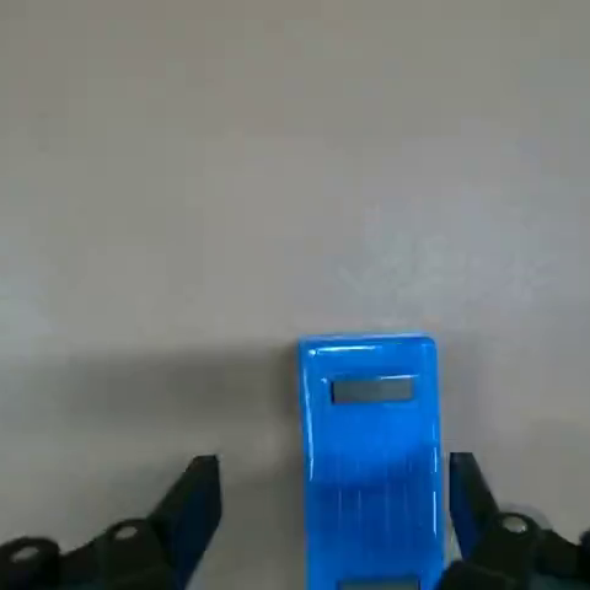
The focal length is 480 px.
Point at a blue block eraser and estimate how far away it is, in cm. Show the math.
Location: (369, 386)
Opposite edges: (305, 464), (440, 460)
Span in the image = √((440 - 305)² + (464 - 460)²) = 135 px
Actual span ≈ 4.9 cm
Depth = focal length · actual span / span in the image = 480 · 4.9 / 135 = 17.4 cm
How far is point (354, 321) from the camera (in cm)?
20.9
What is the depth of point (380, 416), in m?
0.172
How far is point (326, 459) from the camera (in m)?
0.170
